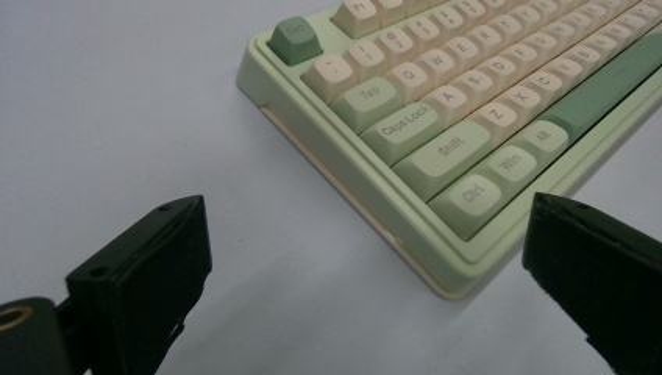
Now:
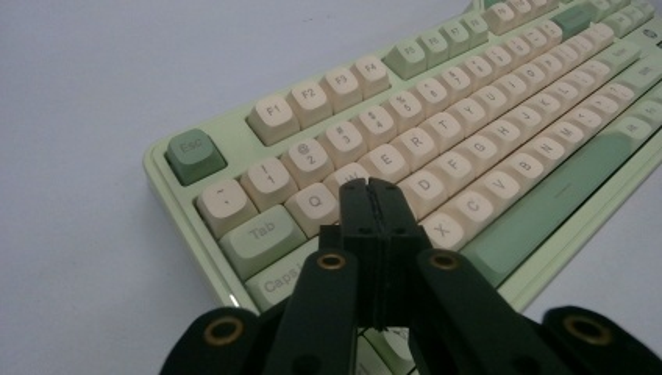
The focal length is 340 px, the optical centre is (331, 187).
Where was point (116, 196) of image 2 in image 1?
[210, 96]
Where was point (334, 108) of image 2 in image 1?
[407, 12]
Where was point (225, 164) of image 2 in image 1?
[321, 52]
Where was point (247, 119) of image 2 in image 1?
[332, 19]
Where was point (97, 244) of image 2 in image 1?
[203, 132]
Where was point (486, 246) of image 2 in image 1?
[562, 109]
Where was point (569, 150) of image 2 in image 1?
[621, 44]
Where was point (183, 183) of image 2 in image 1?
[289, 64]
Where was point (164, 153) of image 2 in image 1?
[266, 42]
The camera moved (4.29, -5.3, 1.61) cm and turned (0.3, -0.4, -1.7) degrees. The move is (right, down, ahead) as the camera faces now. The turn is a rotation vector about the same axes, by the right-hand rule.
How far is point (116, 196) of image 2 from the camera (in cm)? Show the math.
Same point in image 1: (210, 96)
Lens distortion: small
Without the rotation = (210, 96) rotated by (-0.3, 0.4, 1.7) degrees = (216, 95)
Shift in y = 95 - 196 = -101 px
Pixels from centre = 95 - 187 = -92 px
Depth = (focal length · move down - pixels from centre · move ahead) / shift = (340 · (-5.3) - (-92) · 1.61) / (-101) = (-1802 - (-148.12)) / (-101) = -1653.88 / (-101) = 16.4 cm
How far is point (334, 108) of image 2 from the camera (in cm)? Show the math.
Same point in image 1: (407, 12)
Lens distortion: small
Without the rotation = (407, 12) rotated by (-0.3, 0.4, 1.7) degrees = (414, 16)
Shift in y = 16 - 108 = -92 px
Pixels from centre = 16 - 187 = -171 px
Depth = (focal length · move down - pixels from centre · move ahead) / shift = (340 · (-5.3) - (-171) · 1.61) / (-92) = (-1802 - (-275.31)) / (-92) = -1526.69 / (-92) = 16.6 cm
